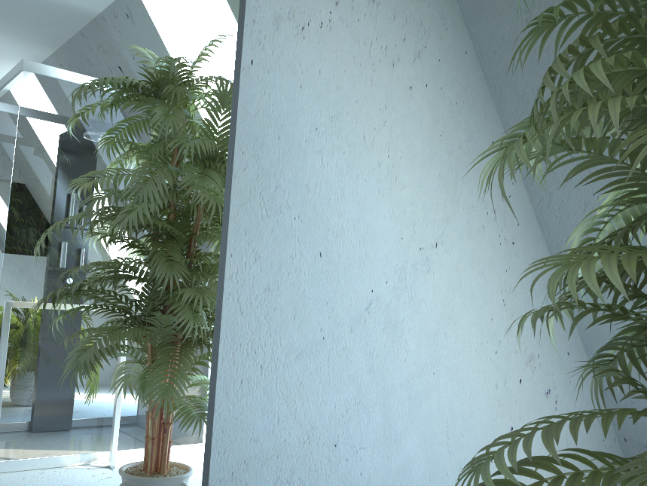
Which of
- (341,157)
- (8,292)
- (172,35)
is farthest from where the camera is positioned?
(341,157)

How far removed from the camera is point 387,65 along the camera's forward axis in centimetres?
198

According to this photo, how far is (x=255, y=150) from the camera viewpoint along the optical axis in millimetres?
1687

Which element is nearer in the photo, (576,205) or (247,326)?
(247,326)

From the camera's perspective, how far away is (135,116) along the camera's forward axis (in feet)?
4.97

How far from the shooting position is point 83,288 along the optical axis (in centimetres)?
143

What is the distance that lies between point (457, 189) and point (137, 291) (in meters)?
1.11

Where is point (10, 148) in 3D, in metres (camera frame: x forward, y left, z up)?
(1.35, 0.63, 0.19)

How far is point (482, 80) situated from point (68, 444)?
1.68m

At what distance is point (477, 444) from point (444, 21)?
1377mm

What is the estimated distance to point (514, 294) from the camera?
7.64 feet

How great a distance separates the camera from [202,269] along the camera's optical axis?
160cm

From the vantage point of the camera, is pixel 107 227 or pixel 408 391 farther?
pixel 408 391

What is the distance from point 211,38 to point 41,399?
0.91 meters

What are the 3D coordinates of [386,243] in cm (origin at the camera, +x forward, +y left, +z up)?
(196, -18, 0)

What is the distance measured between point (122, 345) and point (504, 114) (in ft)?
4.90

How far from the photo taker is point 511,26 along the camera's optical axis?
2096mm

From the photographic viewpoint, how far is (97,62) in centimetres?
146

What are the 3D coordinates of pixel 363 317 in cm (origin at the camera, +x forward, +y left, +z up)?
(189, -11, -21)

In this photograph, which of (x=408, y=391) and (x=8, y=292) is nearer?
(x=8, y=292)

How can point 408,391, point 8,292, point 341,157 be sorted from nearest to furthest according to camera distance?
point 8,292
point 341,157
point 408,391

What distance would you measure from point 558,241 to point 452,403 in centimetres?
74

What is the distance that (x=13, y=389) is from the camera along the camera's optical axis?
134 centimetres
